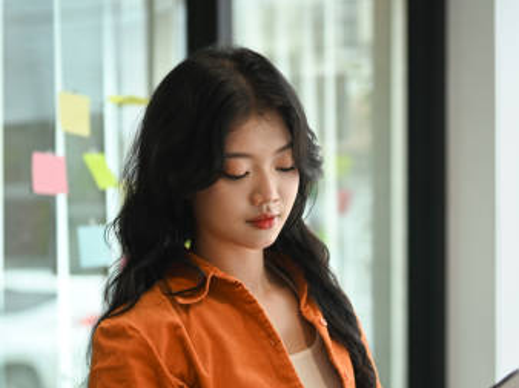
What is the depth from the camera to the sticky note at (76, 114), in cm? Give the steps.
Edge pixels: (74, 93), (74, 135)
Physical size parallel to the image plane ≈ 8.4 cm
Size in pixels = 135 − 93 = 42 px
Focal length ≈ 1150 px
Depth = focal length × physical size / size in pixels = 1150 × 8.4 / 42 = 230.0 cm
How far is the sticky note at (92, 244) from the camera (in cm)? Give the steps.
Edge pixels: (95, 224), (95, 270)
Physical size parallel to the image plane ≈ 9.2 cm
Size in pixels = 270 − 224 = 46 px
Depth = focal length × physical size / size in pixels = 1150 × 9.2 / 46 = 230.0 cm
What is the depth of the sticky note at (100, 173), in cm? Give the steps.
Edge pixels: (90, 151), (110, 190)
Physical size parallel to the image plane ≈ 8.8 cm
Size in pixels = √((110 − 90)² + (190 − 151)²) = 44 px
Depth = focal length × physical size / size in pixels = 1150 × 8.8 / 44 = 230.0 cm
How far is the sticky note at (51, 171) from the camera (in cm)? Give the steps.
Edge pixels: (49, 152), (49, 196)
Physical size parallel to the image plane ≈ 8.4 cm
Size in pixels = 196 − 152 = 44 px
Depth = focal length × physical size / size in pixels = 1150 × 8.4 / 44 = 219.5 cm
